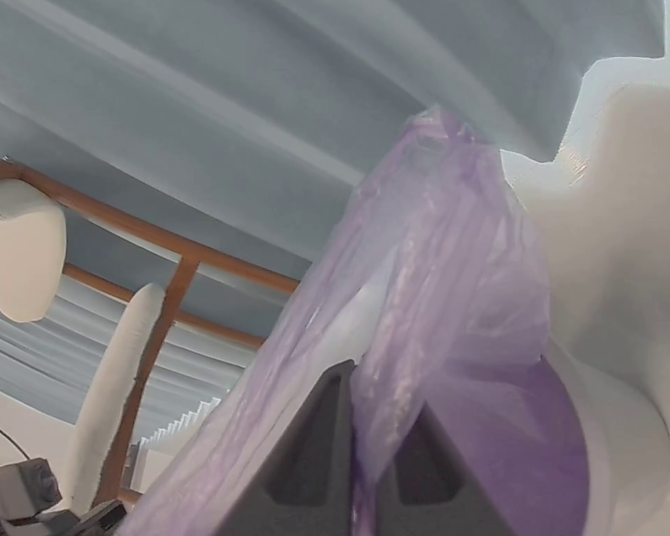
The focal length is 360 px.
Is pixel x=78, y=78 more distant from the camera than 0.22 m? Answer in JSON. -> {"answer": true}
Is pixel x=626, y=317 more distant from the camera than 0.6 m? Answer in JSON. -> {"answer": false}
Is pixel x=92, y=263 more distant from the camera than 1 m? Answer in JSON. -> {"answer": false}
